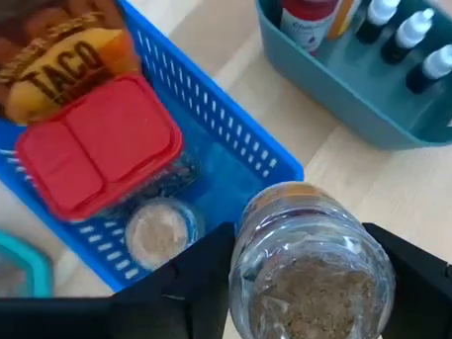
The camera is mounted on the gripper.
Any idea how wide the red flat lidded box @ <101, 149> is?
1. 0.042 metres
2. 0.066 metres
2
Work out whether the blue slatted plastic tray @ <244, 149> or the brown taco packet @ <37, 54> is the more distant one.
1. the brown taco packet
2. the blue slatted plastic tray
2
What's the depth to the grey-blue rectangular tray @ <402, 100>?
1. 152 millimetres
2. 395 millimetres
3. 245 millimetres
3
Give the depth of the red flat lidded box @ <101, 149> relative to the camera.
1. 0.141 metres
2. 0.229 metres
1
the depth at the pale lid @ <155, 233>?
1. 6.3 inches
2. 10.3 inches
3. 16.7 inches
1
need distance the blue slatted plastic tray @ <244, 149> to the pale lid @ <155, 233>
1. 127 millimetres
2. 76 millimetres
2
